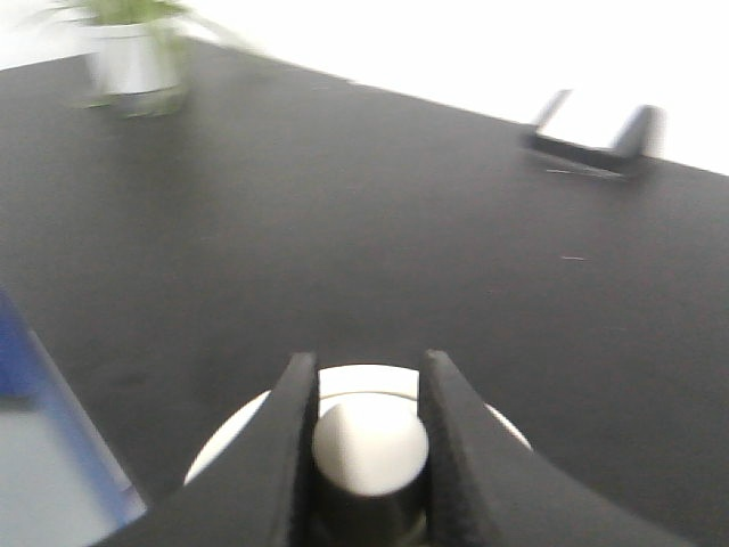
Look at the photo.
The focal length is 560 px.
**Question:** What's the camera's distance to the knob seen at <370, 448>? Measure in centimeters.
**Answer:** Depth: 10.1 centimeters.

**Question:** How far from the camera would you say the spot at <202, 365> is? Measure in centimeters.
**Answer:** That's 46.4 centimeters.

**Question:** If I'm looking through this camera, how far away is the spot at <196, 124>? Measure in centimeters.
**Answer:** I'd say 96.9 centimeters.

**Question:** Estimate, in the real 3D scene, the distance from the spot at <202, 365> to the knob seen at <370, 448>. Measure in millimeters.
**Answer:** approx 391 millimeters

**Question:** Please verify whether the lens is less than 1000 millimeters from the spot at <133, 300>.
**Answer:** Yep.

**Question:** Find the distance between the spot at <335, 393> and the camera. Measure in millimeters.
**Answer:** 159 millimeters, roughly.

